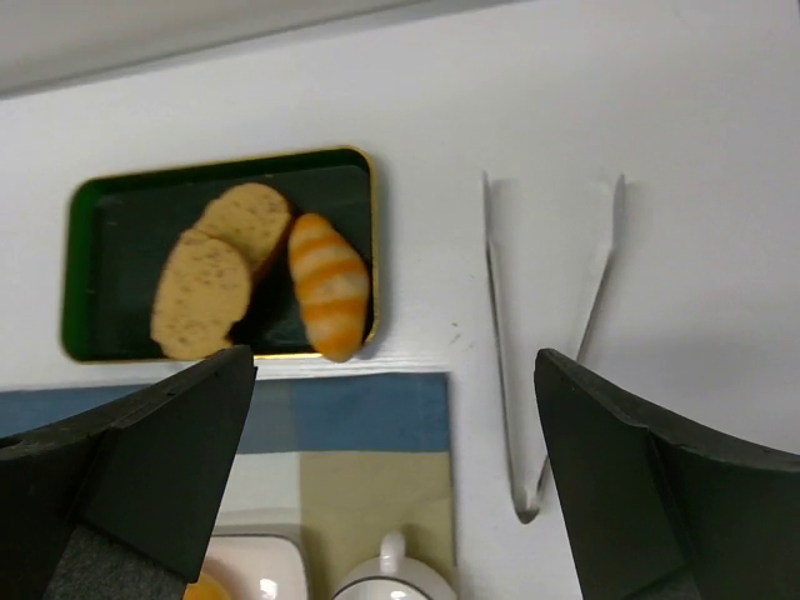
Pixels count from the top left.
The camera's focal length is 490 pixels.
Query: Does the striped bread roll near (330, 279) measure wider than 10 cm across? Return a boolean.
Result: False
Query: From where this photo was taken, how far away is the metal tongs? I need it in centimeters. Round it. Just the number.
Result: 38
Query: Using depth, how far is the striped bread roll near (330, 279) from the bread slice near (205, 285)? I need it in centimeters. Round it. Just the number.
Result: 11
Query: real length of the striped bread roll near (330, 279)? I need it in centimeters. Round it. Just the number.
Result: 13
